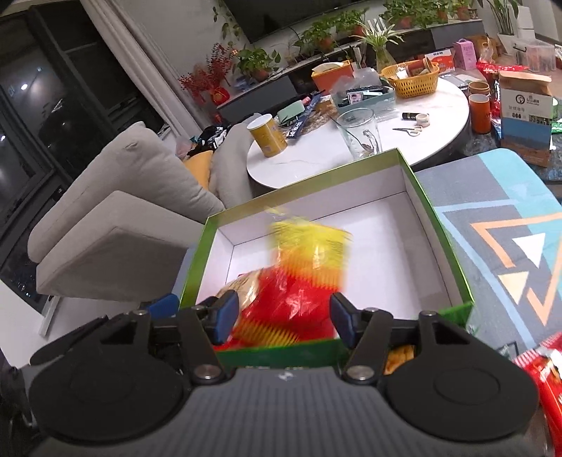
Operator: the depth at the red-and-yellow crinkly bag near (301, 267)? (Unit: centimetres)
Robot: Its depth is about 21.6 centimetres.
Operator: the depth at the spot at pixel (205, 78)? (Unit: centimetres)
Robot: Its depth is about 186.8 centimetres.
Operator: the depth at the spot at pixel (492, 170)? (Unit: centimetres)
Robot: Its depth is about 25.2 centimetres.
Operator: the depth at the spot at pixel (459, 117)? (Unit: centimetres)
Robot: Its depth is about 49.4 centimetres.
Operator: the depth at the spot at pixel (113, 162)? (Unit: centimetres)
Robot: Its depth is about 39.4 centimetres.
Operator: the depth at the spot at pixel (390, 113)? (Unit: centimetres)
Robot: Its depth is about 61.4 centimetres.
